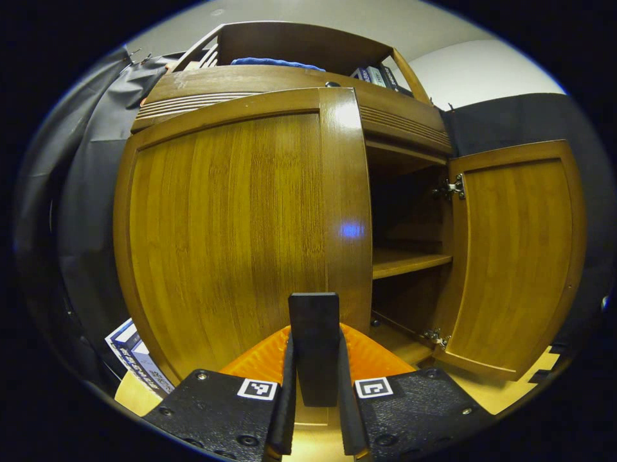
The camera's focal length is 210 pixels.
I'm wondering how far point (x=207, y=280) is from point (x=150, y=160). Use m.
0.142 m

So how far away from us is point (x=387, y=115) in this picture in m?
0.245 m

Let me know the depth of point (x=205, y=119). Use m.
0.141 m

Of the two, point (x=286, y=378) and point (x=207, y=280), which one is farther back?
Point (x=207, y=280)

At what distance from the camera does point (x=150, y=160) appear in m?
0.144 m

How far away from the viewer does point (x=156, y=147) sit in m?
0.144 m

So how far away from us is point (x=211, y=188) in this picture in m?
0.144 m

